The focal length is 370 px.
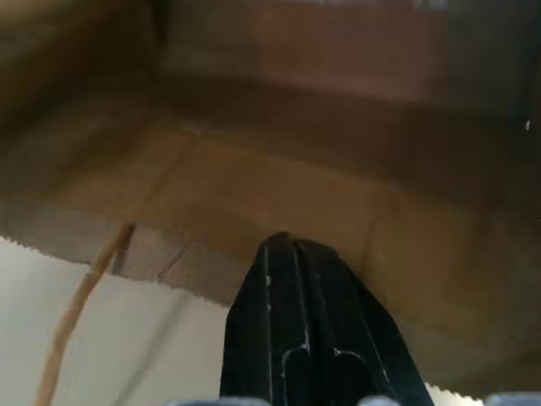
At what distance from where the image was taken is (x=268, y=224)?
11.3 centimetres

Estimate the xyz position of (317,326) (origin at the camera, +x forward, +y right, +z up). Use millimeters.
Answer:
(66, 8, -22)

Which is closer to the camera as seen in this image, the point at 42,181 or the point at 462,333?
the point at 462,333

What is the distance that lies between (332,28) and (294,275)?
0.396 ft

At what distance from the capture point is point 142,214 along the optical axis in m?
0.116

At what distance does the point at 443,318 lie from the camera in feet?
0.297

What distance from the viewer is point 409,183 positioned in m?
0.125

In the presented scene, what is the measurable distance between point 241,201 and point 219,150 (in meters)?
0.030

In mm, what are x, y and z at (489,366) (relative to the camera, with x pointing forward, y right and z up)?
(83, 49, -37)

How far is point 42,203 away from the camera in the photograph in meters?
0.120

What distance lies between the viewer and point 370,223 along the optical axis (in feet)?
0.371

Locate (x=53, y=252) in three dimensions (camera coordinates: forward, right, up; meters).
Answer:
(0.113, -0.068, -0.015)

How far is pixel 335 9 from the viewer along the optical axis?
0.151m

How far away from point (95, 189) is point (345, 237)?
8.4cm

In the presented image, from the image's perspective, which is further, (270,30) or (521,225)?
(270,30)

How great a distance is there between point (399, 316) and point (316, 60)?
115 millimetres

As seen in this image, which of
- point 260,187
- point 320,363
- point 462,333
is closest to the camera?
point 320,363

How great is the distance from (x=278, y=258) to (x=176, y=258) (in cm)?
4.0

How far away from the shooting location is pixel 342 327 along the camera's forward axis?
0.064 meters

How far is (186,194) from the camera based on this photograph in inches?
4.84

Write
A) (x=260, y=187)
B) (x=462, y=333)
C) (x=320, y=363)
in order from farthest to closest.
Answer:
(x=260, y=187), (x=462, y=333), (x=320, y=363)

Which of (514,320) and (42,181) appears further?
(42,181)

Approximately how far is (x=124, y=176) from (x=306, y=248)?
77mm
